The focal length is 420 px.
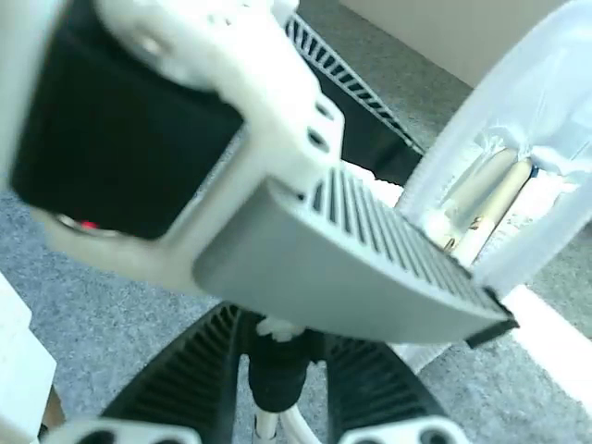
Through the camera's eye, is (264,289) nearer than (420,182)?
Yes

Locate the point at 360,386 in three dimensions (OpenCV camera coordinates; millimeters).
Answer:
(11, 35, 89)

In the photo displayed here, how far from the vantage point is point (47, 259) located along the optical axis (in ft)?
0.926

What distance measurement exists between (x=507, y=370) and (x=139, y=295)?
245 millimetres

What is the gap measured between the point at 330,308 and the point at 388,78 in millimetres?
481

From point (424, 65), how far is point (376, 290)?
0.532 m

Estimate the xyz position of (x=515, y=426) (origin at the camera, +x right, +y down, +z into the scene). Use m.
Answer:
(0.124, 0.122, 0.249)

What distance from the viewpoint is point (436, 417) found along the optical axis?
0.257ft

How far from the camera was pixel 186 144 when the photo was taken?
50 mm

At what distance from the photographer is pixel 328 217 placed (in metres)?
0.058

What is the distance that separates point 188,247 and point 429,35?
55.4 centimetres

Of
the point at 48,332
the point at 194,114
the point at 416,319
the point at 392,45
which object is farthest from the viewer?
the point at 392,45

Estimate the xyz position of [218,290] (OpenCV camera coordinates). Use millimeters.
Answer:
(-13, 10, 63)

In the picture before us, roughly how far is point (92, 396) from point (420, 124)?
37.6cm

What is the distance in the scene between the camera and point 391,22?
0.568m

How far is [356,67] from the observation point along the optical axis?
503mm

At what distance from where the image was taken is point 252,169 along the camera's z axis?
52mm

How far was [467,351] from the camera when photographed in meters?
0.277

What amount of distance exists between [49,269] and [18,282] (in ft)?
0.063

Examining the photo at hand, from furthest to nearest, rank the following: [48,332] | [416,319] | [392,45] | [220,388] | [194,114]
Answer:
[392,45] > [48,332] > [220,388] > [416,319] > [194,114]

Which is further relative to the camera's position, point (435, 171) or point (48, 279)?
point (48, 279)

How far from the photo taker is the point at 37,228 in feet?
0.975
